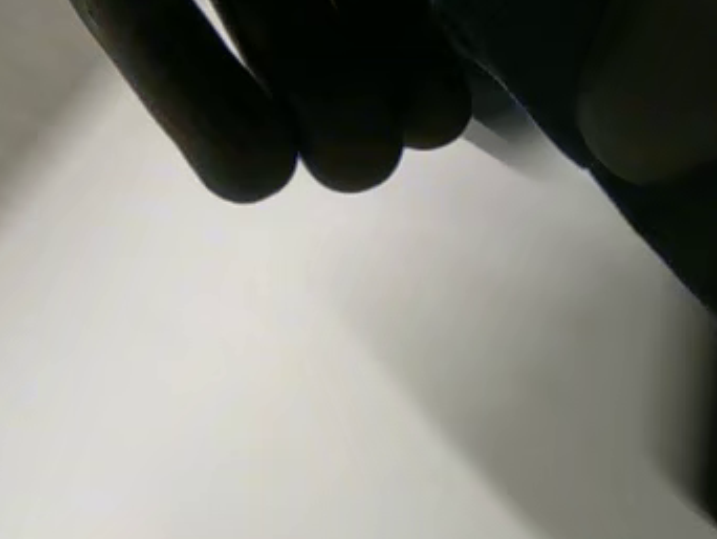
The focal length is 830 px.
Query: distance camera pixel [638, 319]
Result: about 30.4 centimetres
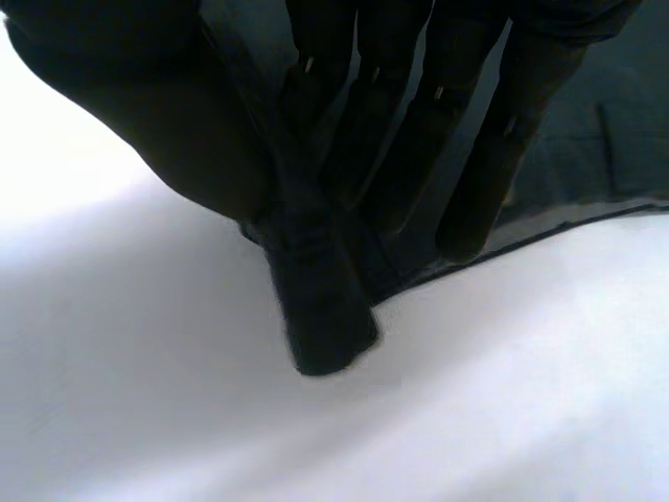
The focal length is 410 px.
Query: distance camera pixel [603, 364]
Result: about 34.2 centimetres
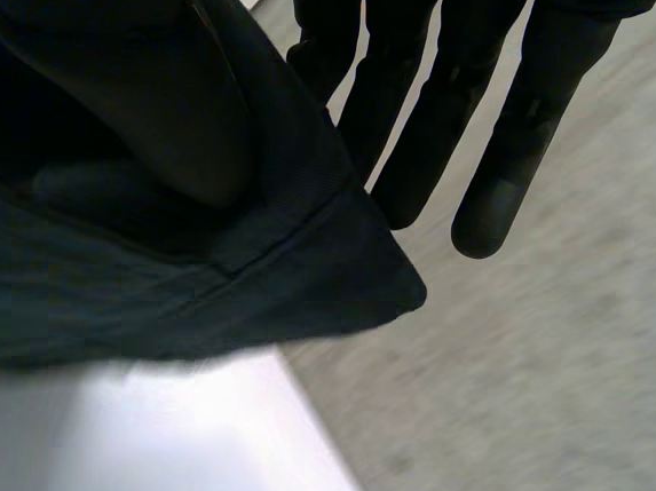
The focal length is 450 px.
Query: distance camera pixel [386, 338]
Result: about 62.9 centimetres
